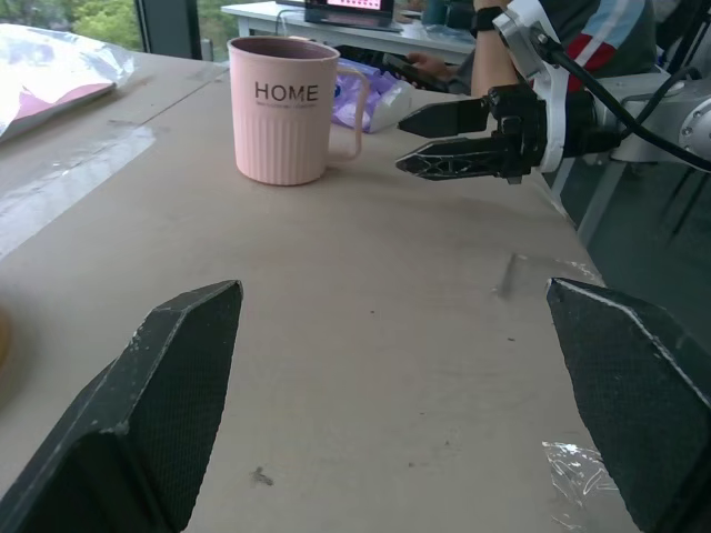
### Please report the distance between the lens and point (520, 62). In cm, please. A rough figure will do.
Roughly 30 cm.

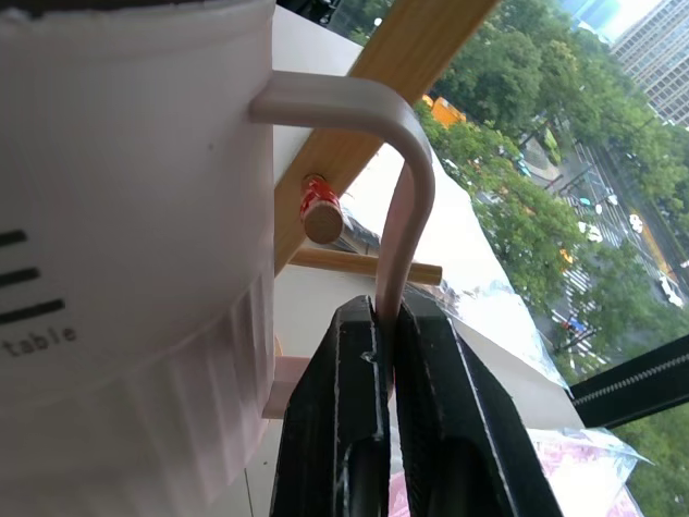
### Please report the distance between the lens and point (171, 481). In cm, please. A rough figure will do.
Roughly 10 cm.

